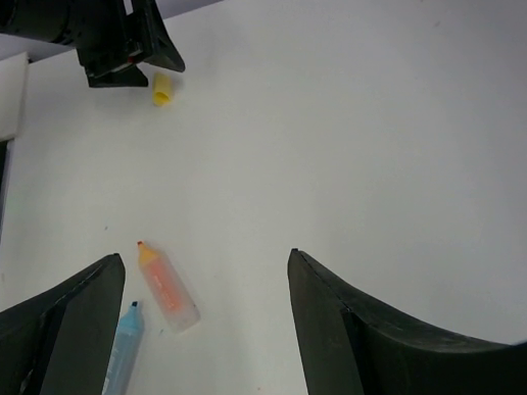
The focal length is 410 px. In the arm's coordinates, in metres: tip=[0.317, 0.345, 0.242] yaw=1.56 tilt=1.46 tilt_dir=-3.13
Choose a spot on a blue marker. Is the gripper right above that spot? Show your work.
Blue marker: at (130, 329)
Going straight down, the gripper lands at: (263, 376)
Gap right in the image ≈ -0.115 m
Gap up in the image ≈ 0.044 m
Image right, in the arm's axes = (cos(yaw), sin(yaw)) = (cos(1.56), sin(1.56)) = (0.011, 1.000)
Image up, in the arm's axes = (-sin(yaw), cos(yaw)) = (-1.000, 0.011)
Move = gap right × image right + gap up × image up = -0.115 × (0.011, 1.000) + 0.044 × (-1.000, 0.011) = (-0.045, -0.115) m
New position = tip + move = (0.317, 0.345) + (-0.045, -0.115) = (0.272, 0.230) m
Distance to move = √((-0.045)² + (-0.115)²) = 0.123 m
Lined up (within 0.02 m)? 0.123 ≥ 0.02, so no
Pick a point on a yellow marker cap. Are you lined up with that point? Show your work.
Yellow marker cap: at (161, 89)
Going straight down, the gripper lands at: (263, 376)
Gap right in the image ≈ -0.103 m
Gap up in the image ≈ 0.339 m
Image right, in the arm's axes = (cos(yaw), sin(yaw)) = (cos(1.56), sin(1.56)) = (0.011, 1.000)
Image up, in the arm's axes = (-sin(yaw), cos(yaw)) = (-1.000, 0.011)
Move = gap right × image right + gap up × image up = -0.103 × (0.011, 1.000) + 0.339 × (-1.000, 0.011) = (-0.340, -0.099) m
New position = tip + move = (0.317, 0.345) + (-0.340, -0.099) = (-0.023, 0.246) m
Distance to move = √((-0.340)² + (-0.099)²) = 0.354 m
Lined up (within 0.02 m)? 0.354 ≥ 0.02, so no
